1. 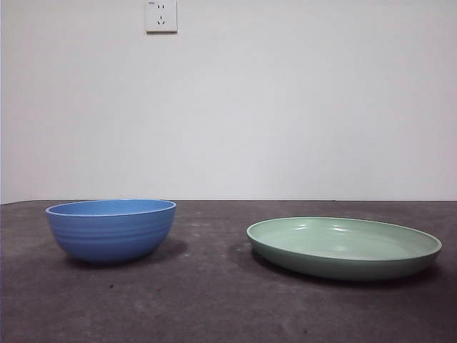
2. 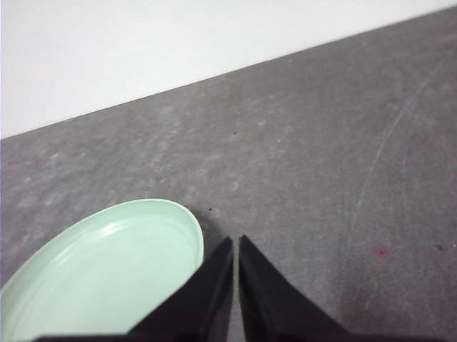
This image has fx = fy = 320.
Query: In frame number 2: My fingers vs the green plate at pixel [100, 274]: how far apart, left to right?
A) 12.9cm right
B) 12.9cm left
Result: B
